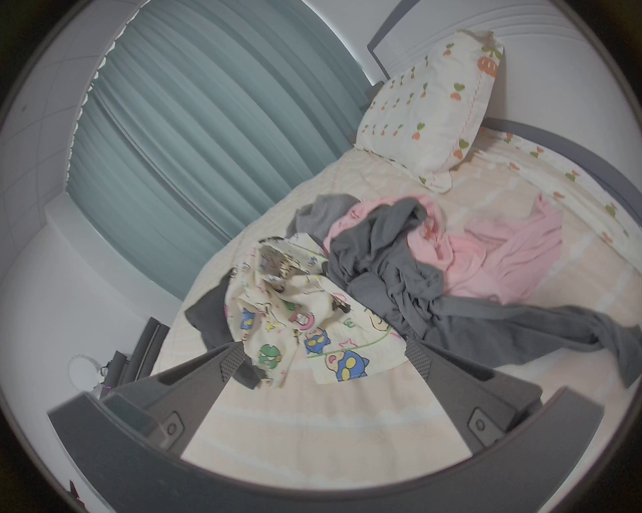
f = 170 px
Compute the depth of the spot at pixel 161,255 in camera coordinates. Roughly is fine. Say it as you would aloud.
One hundred sixty-three centimetres.
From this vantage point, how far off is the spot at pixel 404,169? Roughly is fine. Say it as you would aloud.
Forty centimetres.
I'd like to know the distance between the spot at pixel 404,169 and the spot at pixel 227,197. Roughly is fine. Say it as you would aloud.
One hundred thirty-eight centimetres.
